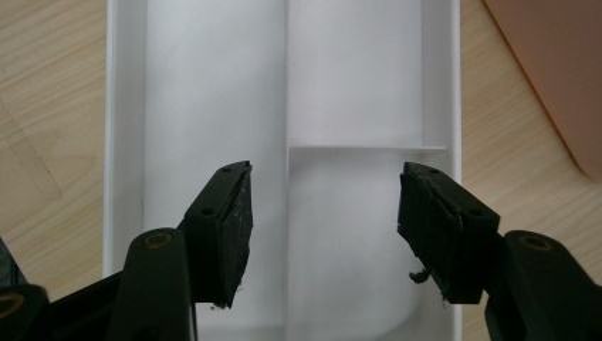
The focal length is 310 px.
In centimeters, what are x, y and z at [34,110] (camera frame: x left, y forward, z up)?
(13.5, 15.5, 3.1)

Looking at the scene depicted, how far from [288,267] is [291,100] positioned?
0.288ft

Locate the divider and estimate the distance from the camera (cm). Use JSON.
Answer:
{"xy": [286, 70], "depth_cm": 16.3}

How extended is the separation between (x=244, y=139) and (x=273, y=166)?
2.0 cm

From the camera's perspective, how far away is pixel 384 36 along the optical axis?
168 millimetres

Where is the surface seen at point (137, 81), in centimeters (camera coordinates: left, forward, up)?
(8.5, 15.9, 4.6)

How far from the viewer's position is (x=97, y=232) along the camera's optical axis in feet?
0.512

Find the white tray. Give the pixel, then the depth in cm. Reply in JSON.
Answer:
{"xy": [355, 91], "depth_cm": 16.6}

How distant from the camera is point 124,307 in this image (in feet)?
0.169

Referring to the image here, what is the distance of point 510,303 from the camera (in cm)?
6.4

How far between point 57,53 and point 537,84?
0.253 meters

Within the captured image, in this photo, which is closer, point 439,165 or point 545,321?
point 545,321

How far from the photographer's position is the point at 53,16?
15.6cm

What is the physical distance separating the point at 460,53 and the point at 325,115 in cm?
8.3

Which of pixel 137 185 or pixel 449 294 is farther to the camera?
pixel 137 185

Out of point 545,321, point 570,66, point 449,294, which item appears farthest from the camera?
point 570,66

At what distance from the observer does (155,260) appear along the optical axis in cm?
6.2

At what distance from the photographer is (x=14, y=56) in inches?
6.10

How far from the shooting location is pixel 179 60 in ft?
0.526
